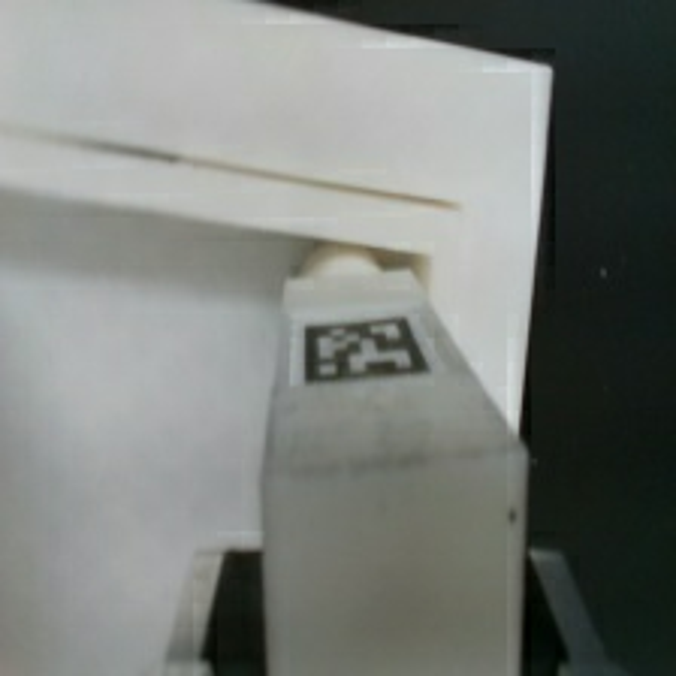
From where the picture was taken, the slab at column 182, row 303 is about 141 millimeters away.
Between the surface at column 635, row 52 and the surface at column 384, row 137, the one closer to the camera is the surface at column 384, row 137.
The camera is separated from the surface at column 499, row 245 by 120 millimeters.
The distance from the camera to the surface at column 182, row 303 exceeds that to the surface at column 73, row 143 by 31 millimeters.
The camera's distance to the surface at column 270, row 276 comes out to 142 millimeters.
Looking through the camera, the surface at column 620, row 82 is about 147 millimeters away.
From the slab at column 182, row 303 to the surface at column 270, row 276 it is 26 millimeters.
